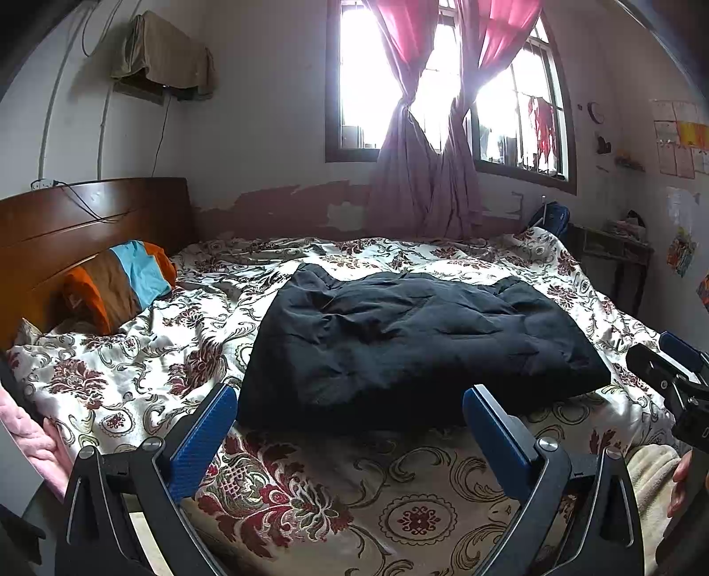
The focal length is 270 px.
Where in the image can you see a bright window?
(368,89)

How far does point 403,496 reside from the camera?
242 millimetres

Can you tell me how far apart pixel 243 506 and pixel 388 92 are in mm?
1849

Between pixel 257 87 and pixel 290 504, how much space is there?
186.3 cm

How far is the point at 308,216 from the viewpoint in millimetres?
1507

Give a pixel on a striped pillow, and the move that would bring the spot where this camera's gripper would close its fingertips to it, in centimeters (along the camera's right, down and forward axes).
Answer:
[122,279], offset (-75.8, -13.1, 53.8)

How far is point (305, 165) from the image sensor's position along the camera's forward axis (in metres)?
1.388

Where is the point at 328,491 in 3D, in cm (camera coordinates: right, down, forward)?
(-2.3, 19.3, 24.0)

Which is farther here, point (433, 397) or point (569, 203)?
point (569, 203)

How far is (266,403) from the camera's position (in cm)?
28.5

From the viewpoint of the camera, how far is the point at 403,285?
43.0 cm

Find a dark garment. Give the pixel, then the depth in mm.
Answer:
(417, 341), 318 mm

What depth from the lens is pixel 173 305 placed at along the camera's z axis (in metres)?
0.752

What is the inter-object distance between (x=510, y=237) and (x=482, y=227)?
0.204 metres

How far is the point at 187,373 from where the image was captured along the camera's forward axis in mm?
453

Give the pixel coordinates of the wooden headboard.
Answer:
(89, 222)

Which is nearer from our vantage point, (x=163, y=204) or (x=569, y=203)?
(x=163, y=204)

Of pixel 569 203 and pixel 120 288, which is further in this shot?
pixel 569 203

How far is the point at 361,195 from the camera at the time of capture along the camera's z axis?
57.43 inches

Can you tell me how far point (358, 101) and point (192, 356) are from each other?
158.7 cm

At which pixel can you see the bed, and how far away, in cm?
[133, 381], 40.0 cm

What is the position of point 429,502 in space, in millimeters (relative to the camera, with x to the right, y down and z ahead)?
(86, 211, 233)
